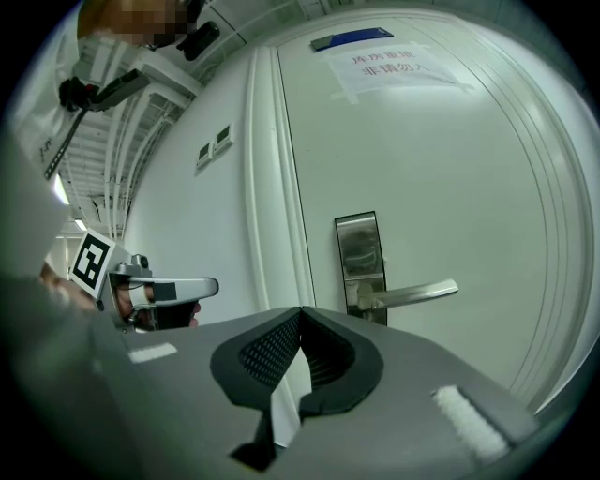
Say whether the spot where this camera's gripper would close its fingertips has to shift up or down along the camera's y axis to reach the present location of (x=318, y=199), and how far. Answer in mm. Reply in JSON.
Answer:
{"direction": "up", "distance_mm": 124}

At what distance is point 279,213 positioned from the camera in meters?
0.273

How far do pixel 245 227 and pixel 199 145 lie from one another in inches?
18.33

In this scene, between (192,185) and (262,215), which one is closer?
(262,215)

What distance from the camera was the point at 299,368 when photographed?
0.253m

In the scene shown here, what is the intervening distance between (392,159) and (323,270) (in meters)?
0.225

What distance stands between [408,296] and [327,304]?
0.139m

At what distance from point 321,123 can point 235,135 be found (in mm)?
263

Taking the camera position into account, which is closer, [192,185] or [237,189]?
[237,189]

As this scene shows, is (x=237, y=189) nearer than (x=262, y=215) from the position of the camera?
No

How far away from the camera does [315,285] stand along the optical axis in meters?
0.253

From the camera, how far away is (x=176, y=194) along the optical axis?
1.647 feet

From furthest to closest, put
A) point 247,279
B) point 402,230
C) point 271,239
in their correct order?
point 247,279
point 271,239
point 402,230

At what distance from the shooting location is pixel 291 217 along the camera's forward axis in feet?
0.876

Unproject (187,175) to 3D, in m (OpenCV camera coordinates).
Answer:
(-0.467, -0.257, 0.460)

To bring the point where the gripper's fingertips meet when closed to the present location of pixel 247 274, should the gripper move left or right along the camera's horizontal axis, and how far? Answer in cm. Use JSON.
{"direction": "left", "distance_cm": 12.1}

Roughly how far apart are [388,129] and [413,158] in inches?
2.81

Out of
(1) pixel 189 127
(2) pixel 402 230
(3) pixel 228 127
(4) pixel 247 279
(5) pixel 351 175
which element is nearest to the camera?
(2) pixel 402 230

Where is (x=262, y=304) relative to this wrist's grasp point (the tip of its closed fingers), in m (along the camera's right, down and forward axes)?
(-0.075, 0.082, 0.163)

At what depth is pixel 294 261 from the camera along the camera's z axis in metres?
0.263

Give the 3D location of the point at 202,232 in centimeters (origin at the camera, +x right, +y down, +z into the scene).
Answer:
(-31.9, -1.7, 39.7)

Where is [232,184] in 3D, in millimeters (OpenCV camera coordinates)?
(-184, -143, 339)

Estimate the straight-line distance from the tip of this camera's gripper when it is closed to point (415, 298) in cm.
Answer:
15.6

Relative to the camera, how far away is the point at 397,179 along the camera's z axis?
19.4 cm

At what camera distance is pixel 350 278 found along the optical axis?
0.725ft

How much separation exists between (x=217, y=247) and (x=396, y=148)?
466 mm

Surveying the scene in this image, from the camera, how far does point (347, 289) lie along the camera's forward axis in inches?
8.79
